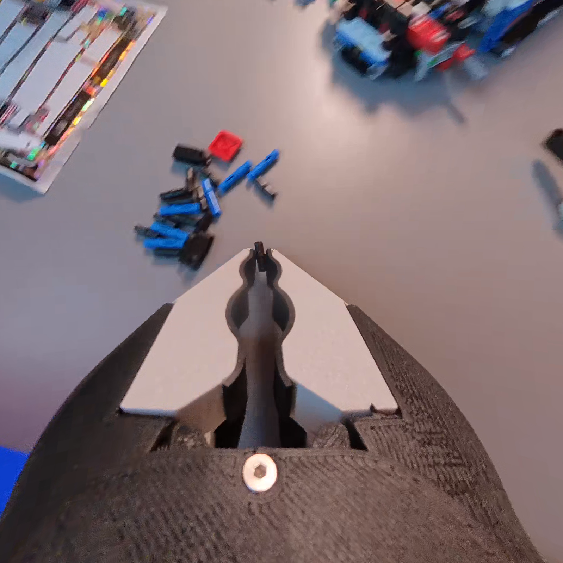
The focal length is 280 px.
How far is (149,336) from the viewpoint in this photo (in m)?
0.081

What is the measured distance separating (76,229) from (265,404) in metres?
0.155

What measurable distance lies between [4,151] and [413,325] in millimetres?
277

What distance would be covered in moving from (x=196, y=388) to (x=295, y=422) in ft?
0.302

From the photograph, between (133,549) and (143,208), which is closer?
(133,549)

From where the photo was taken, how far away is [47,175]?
0.572ft

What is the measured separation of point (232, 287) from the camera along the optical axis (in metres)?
0.103

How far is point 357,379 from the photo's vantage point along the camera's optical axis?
73 millimetres

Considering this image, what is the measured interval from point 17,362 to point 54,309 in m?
0.034

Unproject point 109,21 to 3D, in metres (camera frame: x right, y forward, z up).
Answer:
(-0.129, 0.201, 0.194)

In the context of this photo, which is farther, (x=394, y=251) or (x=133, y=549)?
(x=394, y=251)

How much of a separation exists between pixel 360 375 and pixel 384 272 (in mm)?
98

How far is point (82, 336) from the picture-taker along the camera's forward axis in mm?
154

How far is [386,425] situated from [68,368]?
6.55 inches

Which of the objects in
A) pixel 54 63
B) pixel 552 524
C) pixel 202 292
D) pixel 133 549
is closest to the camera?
pixel 133 549

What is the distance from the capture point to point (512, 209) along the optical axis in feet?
0.547

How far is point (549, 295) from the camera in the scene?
0.512 feet

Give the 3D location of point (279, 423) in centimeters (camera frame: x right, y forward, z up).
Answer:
(-0.2, 14.3, -7.1)

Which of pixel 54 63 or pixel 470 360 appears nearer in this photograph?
pixel 470 360

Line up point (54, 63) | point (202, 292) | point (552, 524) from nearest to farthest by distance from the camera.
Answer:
point (202, 292) < point (552, 524) < point (54, 63)

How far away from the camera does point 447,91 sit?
184 millimetres

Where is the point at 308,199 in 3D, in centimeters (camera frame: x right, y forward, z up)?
(1.5, 17.1, 4.9)

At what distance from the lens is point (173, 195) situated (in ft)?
0.549
